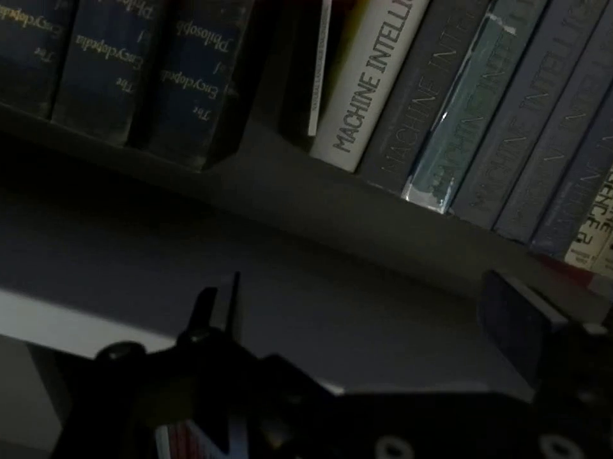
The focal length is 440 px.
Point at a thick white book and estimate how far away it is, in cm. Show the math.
Pixel: (391, 20)
Edges: (336, 63), (391, 87)
Size in the image = sqrt((391 - 336)^2 + (87 - 63)^2) = 60 px
Real size ≈ 4.6 cm
Distance = focal length * real size / size in the image = 440 * 4.6 / 60 = 33.7 cm
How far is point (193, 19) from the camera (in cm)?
25.2
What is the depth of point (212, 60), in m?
0.258
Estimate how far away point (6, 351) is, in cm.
57.1
